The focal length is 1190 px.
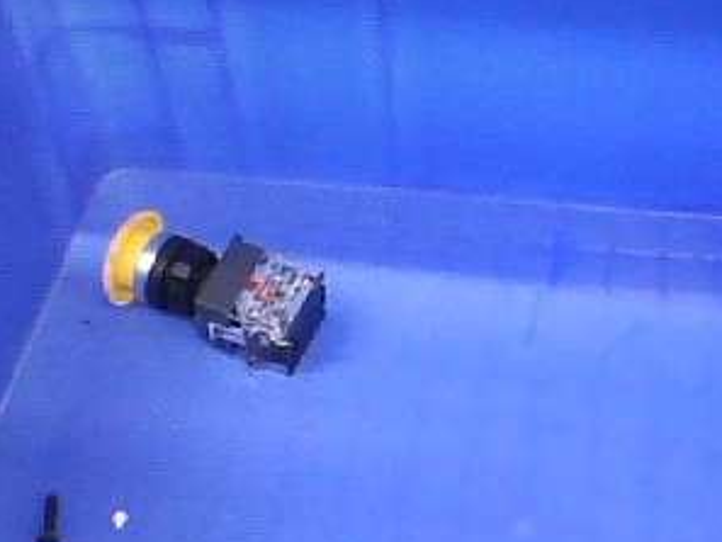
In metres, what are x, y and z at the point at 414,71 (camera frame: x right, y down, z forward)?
(0.020, -0.076, 0.458)

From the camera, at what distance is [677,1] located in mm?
415

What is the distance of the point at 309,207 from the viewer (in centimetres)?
50.6

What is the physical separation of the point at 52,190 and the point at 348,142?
120 mm

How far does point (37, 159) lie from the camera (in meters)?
0.468

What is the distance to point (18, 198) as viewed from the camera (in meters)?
0.454

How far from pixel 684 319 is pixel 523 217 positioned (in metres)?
0.080

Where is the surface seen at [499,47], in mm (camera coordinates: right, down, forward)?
(51, -82, 442)

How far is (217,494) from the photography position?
423 millimetres

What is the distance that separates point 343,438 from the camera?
43.6cm

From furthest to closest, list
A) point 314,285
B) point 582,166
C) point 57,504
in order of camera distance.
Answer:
point 582,166 > point 314,285 > point 57,504

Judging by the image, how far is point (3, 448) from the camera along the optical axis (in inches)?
17.30

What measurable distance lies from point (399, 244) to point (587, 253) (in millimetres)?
76

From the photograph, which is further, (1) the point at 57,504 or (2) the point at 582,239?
(2) the point at 582,239

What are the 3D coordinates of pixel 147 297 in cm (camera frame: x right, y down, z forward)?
(-8.2, 1.0, 46.3)

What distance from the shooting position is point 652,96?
17.62 inches

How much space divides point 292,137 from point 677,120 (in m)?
0.154

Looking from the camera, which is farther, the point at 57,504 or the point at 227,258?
the point at 227,258

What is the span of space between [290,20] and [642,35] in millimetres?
129

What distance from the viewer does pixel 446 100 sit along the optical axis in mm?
466

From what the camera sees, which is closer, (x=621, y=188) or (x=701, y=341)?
(x=701, y=341)

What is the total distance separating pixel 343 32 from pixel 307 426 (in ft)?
0.482

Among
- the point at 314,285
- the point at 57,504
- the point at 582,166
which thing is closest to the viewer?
the point at 57,504
